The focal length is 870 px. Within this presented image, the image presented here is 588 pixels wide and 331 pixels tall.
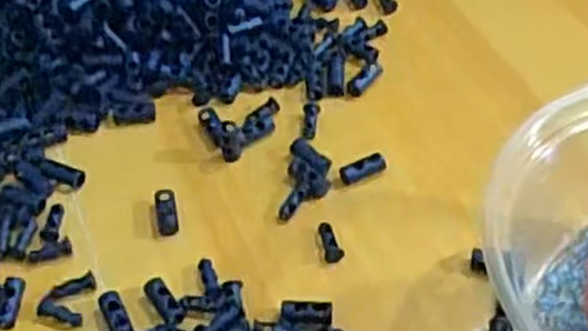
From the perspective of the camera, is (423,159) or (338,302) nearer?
(338,302)

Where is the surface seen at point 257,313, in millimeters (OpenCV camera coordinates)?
(-13, 52, 312)

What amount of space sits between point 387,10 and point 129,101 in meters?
0.13

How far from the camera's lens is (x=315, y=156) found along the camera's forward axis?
357 mm

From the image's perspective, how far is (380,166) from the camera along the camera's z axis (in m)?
0.35

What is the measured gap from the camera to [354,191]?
1.144ft

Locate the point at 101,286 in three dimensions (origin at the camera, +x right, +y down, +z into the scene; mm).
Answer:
(-70, 44, 320)

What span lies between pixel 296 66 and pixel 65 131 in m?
0.10

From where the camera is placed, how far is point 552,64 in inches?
15.41

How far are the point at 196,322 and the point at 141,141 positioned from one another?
0.09 m

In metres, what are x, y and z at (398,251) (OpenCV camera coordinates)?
(0.039, 0.032, 0.330)

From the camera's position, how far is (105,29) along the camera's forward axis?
383 mm

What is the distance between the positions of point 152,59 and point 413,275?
0.495 feet

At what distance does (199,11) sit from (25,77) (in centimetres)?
8.1

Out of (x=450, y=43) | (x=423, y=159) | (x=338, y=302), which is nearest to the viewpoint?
(x=338, y=302)

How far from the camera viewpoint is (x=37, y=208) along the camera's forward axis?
1.127ft

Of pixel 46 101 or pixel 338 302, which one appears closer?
pixel 338 302

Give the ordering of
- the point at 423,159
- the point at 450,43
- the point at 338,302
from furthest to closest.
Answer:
1. the point at 450,43
2. the point at 423,159
3. the point at 338,302

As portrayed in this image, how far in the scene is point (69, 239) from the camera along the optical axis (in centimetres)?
33.5

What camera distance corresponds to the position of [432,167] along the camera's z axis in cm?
35.6

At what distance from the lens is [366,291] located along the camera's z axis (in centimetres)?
32.0

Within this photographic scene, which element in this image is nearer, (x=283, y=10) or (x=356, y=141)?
(x=356, y=141)

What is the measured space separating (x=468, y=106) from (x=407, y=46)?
44 mm
